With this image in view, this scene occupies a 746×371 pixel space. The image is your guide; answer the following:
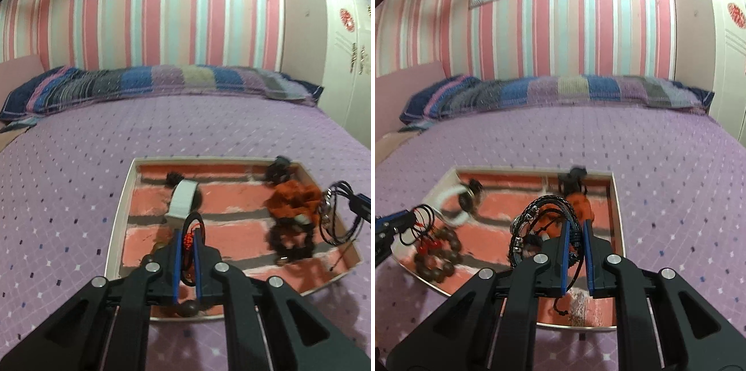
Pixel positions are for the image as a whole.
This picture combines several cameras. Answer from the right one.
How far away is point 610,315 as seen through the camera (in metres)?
0.146

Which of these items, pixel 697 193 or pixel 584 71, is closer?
pixel 697 193

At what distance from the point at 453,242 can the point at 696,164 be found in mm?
540

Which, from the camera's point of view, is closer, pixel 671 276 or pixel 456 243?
pixel 671 276

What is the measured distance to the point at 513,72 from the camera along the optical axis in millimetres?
1314

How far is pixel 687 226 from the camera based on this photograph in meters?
0.223

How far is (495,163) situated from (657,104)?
897 mm

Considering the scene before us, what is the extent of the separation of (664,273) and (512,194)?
28.4cm

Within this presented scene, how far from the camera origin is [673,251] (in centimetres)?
19.3

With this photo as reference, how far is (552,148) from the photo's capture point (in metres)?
0.448

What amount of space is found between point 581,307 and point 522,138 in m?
0.465

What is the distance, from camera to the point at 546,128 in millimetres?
574

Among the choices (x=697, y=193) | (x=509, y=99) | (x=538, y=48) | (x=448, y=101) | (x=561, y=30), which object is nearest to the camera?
(x=697, y=193)

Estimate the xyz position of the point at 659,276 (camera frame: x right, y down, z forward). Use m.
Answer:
(0.042, 0.041, 0.061)

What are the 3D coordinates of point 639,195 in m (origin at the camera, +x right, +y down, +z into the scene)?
(0.140, 0.018, 0.291)

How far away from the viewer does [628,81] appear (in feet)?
2.730

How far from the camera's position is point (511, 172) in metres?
0.324
